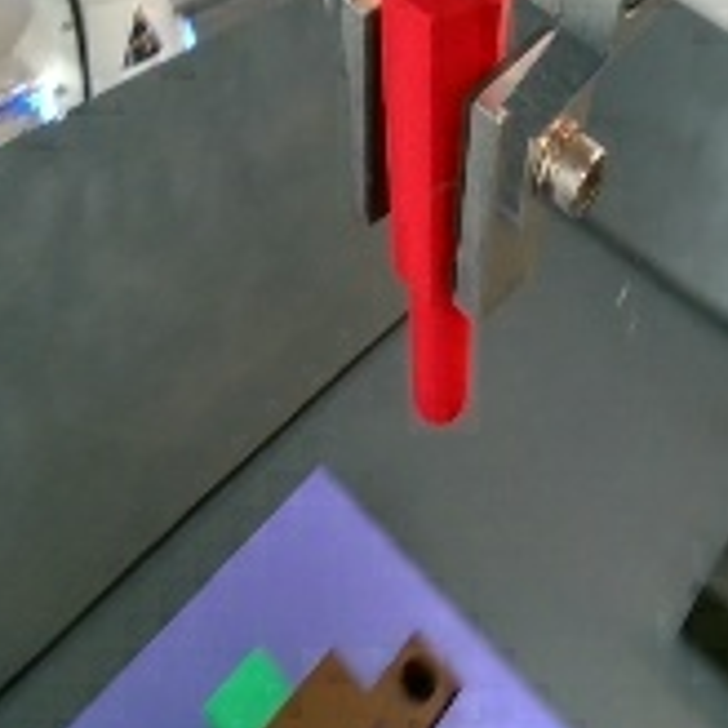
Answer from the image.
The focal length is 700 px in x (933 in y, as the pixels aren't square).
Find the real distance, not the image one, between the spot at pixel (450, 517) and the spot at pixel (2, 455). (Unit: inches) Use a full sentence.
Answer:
The real-world distance between the spot at pixel (450, 517) and the spot at pixel (2, 455) is approximately 11.1 in.
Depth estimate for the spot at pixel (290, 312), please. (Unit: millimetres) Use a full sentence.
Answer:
From where the picture was taken, the spot at pixel (290, 312) is about 520 mm away.
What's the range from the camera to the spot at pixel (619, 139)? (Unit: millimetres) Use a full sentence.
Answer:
The distance from the camera to the spot at pixel (619, 139) is 641 mm.
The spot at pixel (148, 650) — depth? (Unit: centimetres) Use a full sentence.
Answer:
In camera coordinates, the spot at pixel (148, 650) has a depth of 36.7 cm.
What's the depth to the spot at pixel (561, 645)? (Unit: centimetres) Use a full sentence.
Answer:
Measured from the camera, the spot at pixel (561, 645) is 42.9 cm away.
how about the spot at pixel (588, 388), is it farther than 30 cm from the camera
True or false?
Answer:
True
